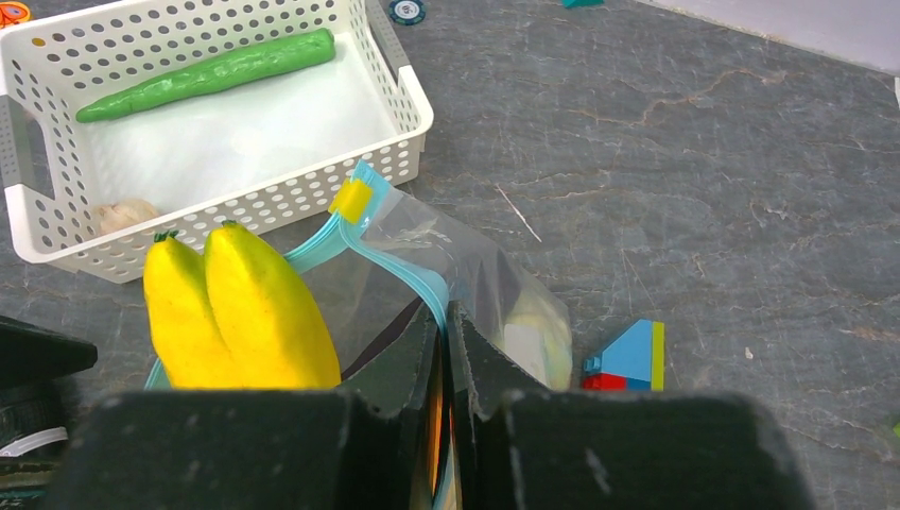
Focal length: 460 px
### If I wanted my jaws lined up with the green cucumber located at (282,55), how far would I slide sideways? Answer in a sentence.
The sideways correction needed to align the end effector with the green cucumber is 6.1 inches to the left.

### What's the approach-axis offset to the blue block located at (629,351) from the fingertips? Answer in a sentence.
Along the gripper's pointing direction, the blue block located at (629,351) lies ahead of the fingertips by 3.3 inches.

### how far is the white basket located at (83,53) off the gripper centerline, left or right? Answer in a sentence.
Lining my fingers up with the white basket takes a sideways move of 12.2 inches to the left.

### How far to the side of the end effector does the blue block located at (629,351) lie? Answer in a sentence.
Lining my fingers up with the blue block located at (629,351) takes a sideways move of 5.5 inches to the right.

### Give the along-axis distance from the fingertip plane to the green cucumber. Answer in a sentence.
Only counting the approach direction, the green cucumber is forward of the fingertip plane by 13.4 inches.

